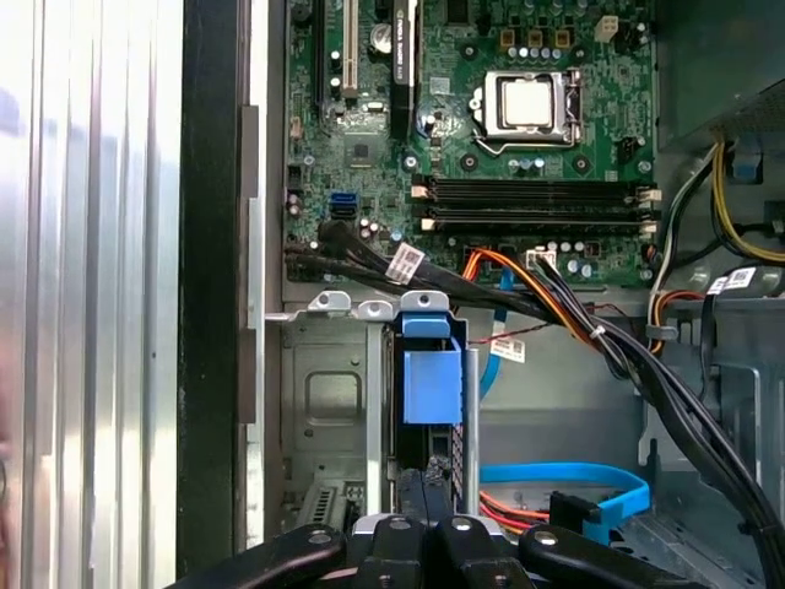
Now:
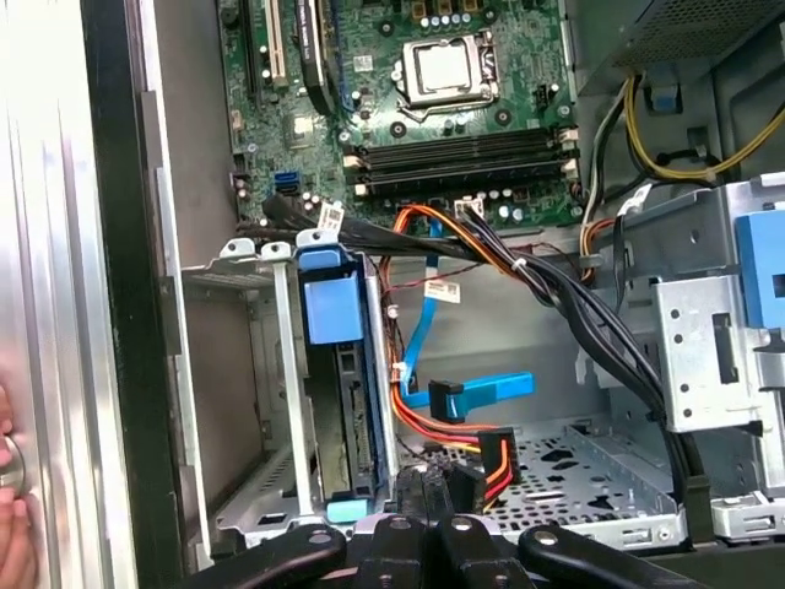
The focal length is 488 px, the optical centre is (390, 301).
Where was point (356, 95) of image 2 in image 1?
[430, 119]
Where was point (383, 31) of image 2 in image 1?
[465, 54]
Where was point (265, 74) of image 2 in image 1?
[334, 82]
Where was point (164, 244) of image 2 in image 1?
[249, 291]
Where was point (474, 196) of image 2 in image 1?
[546, 247]
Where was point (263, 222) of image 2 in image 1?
[313, 245]
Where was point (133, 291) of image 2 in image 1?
[208, 345]
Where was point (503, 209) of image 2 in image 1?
[572, 263]
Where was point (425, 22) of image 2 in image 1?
[512, 52]
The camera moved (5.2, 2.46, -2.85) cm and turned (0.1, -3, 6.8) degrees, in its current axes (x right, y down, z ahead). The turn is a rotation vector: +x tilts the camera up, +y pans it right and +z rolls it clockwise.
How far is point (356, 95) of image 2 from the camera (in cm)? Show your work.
Same point in image 1: (430, 119)
Lens distortion: small
Corrected for the turn = (430, 119) rotated by (-0.1, 3, -6.8) degrees = (434, 114)
Parallax in x = 434 - 356 = 78 px
Pixels from centre = 434 - 390 = 44 px
Depth = (focal length * move right - pixels from centre * move ahead) / parallax = (488 * 5.2 - 44 * (-2.85)) / 78 = (2537.6 - (-125.4)) / 78 = 2663 / 78 = 34.1 cm
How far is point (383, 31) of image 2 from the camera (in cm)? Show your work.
Same point in image 1: (465, 54)
Lens distortion: small
Corrected for the turn = (465, 54) rotated by (-0.1, 3, -6.8) degrees = (461, 44)
Parallax in x = 461 - 383 = 78 px
Pixels from centre = 461 - 390 = 71 px
Depth = (focal length * move right - pixels from centre * move ahead) / parallax = (488 * 5.2 - 71 * (-2.85)) / 78 = (2537.6 - (-202.35)) / 78 = 2739.95 / 78 = 35.1 cm
